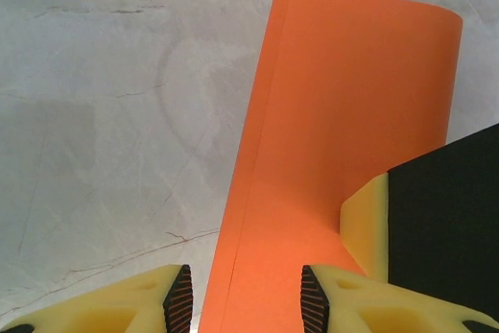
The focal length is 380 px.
the orange sheet at (345, 102) left or right of hand ... Right.
the orange sheet at (345, 102) z-depth ... 164 mm.
Wrist image vertical direction from the tool axis for the orange sheet at (345, 102) ... Up.
